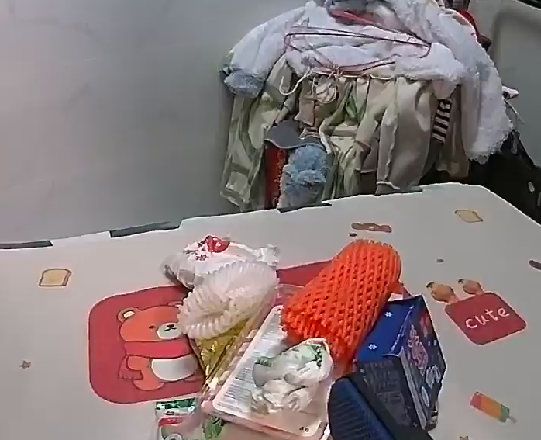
sensor-to-point (360, 178) distance (cm): 109.2
point (280, 95) distance from viewpoint (cm): 127.6
point (0, 36)-point (134, 212) closer to camera: point (0, 36)
point (469, 278) rearward offset from point (226, 272) (cm): 15.4
point (362, 282) depth estimate (cm): 39.9
